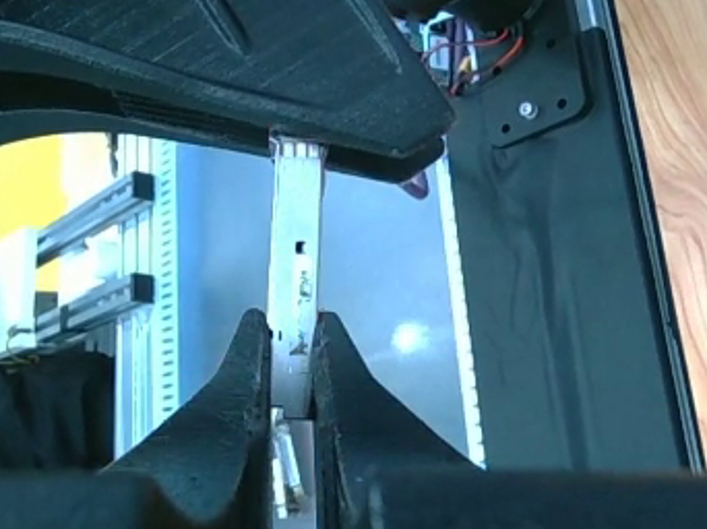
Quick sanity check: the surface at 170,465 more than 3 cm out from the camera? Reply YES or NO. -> YES.
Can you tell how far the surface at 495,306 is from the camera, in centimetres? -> It's 49.5 cm away.
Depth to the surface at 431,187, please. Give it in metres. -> 0.547 m from the camera.
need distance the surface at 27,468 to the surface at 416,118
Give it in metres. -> approx 1.007 m
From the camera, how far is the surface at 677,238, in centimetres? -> I'd say 42.0 cm.
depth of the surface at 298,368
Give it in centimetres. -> That's 12.9 cm.
